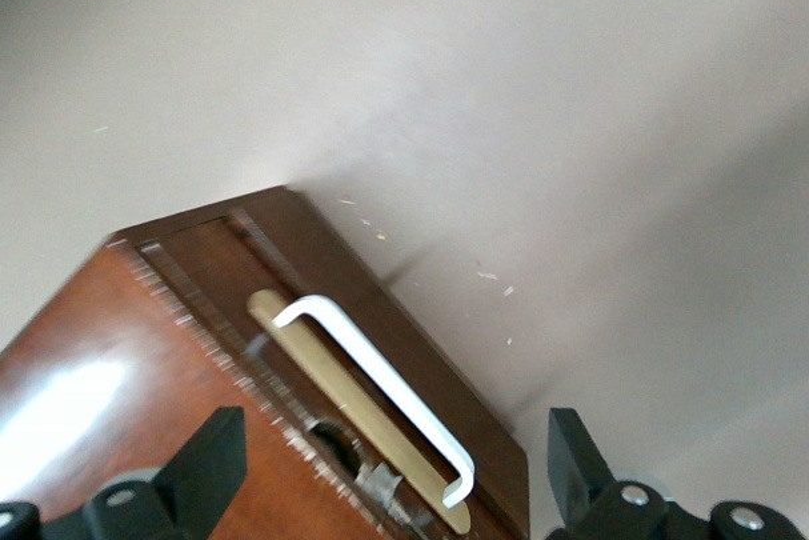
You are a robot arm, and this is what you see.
Current distance from fingertips to the handle at (x=389, y=378) in m?
0.157 m
